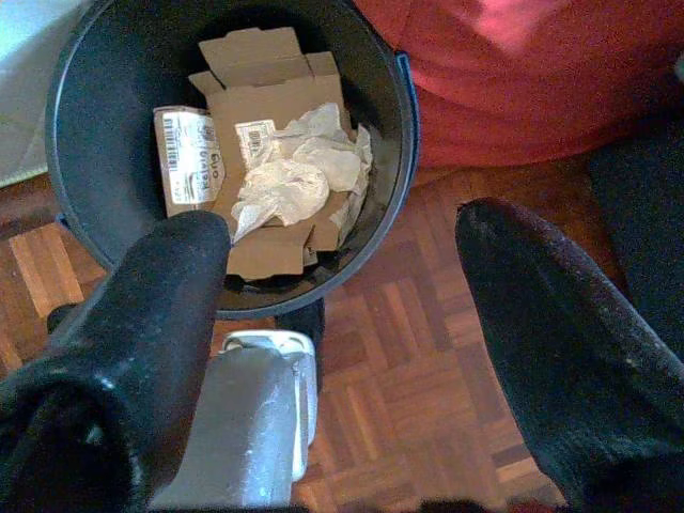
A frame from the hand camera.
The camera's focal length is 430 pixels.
How far is the round black plastic waste bin located at column 97, row 128 from the small labelled carton located at column 187, row 154? Roughly is fine.
0.10 meters.
How far is the spot at column 288, row 196 from the spot at column 439, row 220? Roughly is fine.
0.26 meters.
How far is the spot at column 153, row 487 from the spot at column 282, row 123? Roughly is fine.
0.46 meters.
How far is the spot at column 124, row 224 from the spot at column 460, row 405? Roughly is fine.
0.51 meters.
Depth of the round black plastic waste bin located at column 97, row 128 from the viewer? Roughly is fine.
0.41 meters.
what depth is the small labelled carton located at column 187, row 154 at
Roughly is fine.
0.49 meters.
